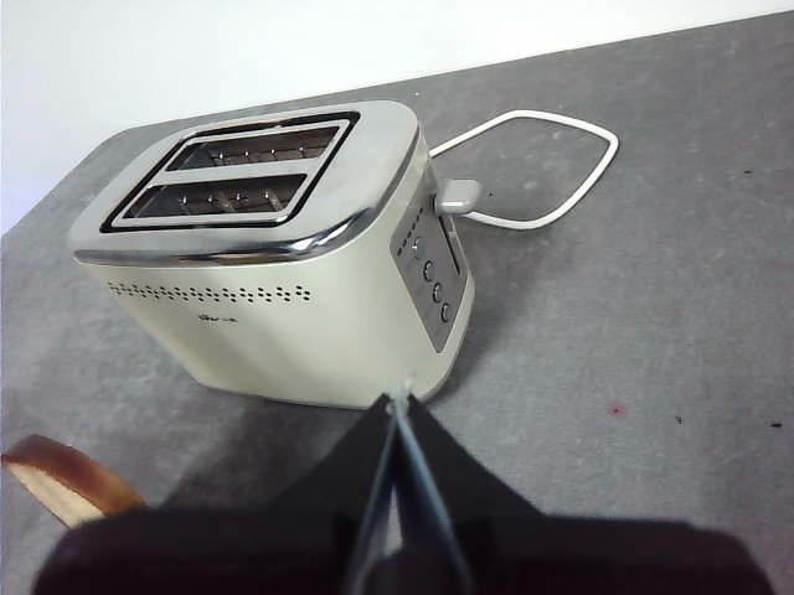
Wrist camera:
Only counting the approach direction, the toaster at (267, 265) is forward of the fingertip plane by 7.0 inches.
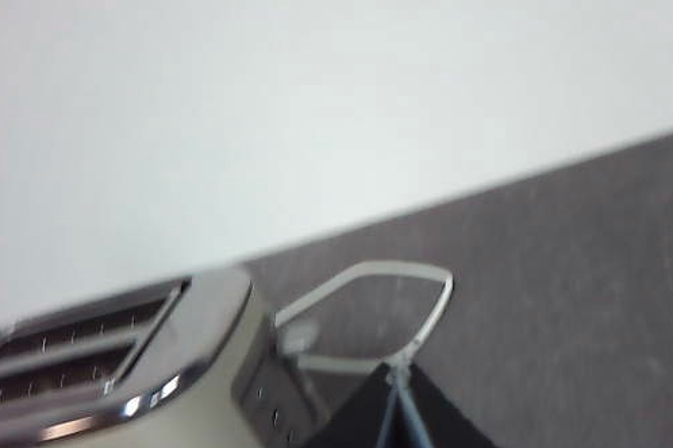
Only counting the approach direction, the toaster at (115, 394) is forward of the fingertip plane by 6.2 inches.
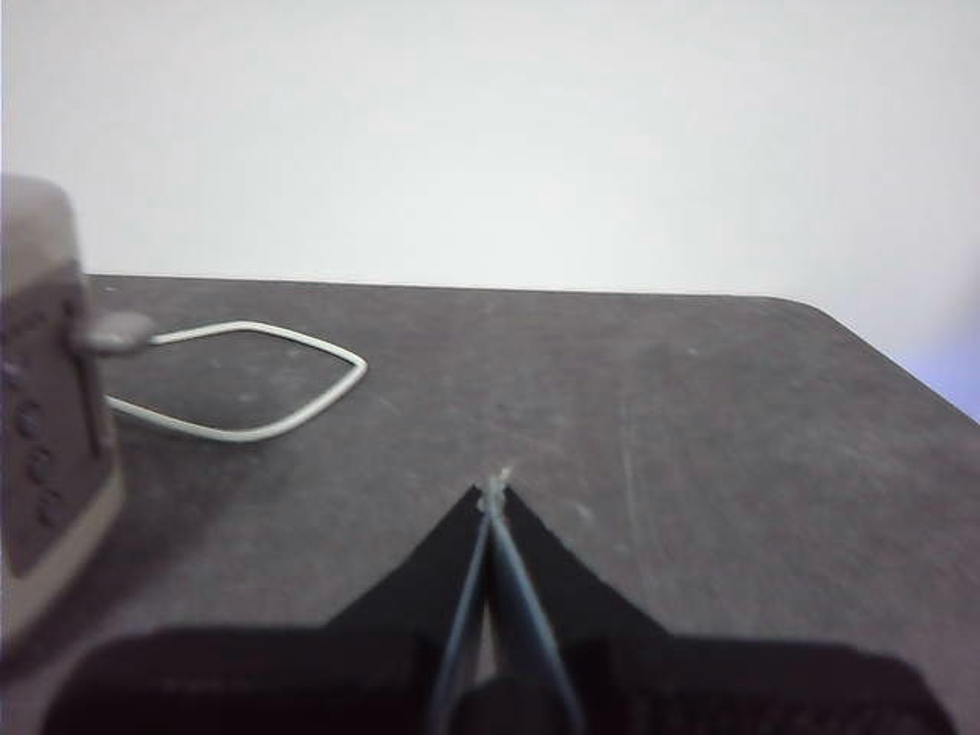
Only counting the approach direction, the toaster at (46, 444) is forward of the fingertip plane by 5.2 inches.
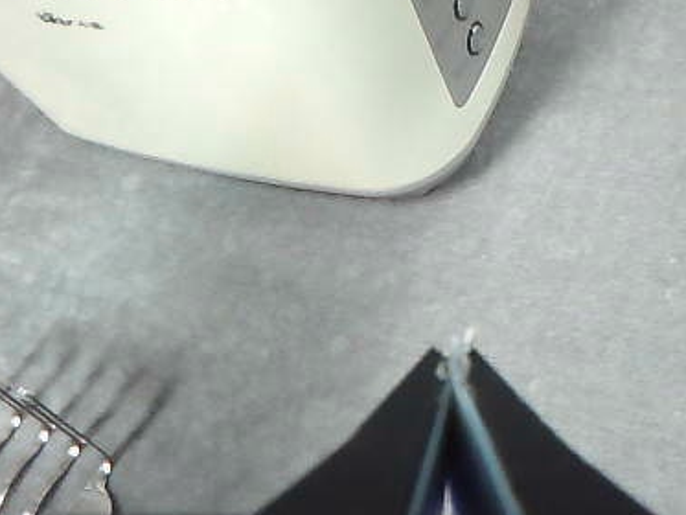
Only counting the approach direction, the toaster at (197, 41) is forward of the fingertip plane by 7.1 inches.
